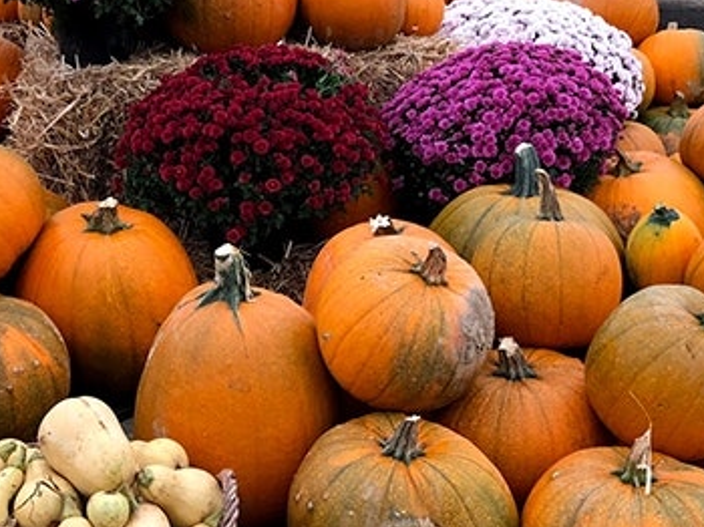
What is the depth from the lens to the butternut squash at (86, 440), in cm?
198.6
